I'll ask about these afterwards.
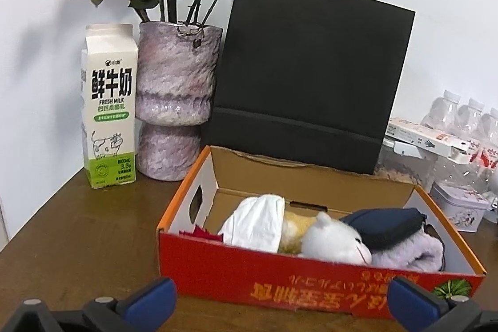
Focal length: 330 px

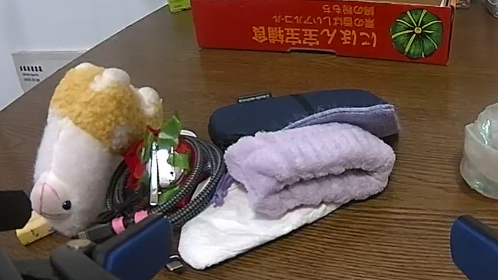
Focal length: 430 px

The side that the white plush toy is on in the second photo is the left.
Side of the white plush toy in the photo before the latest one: right.
